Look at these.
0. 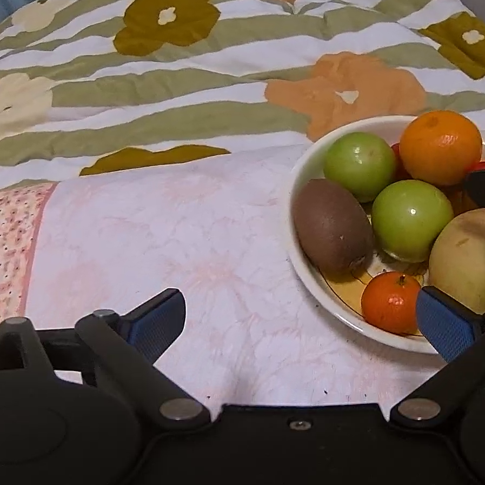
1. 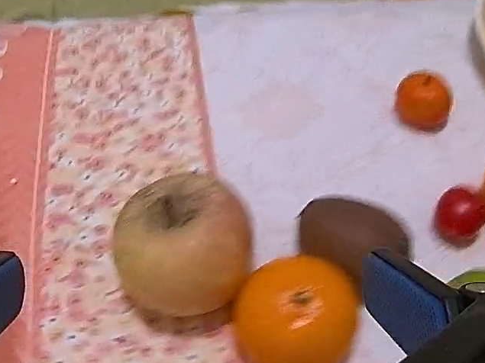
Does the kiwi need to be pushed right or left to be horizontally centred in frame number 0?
left
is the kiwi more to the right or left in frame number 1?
right
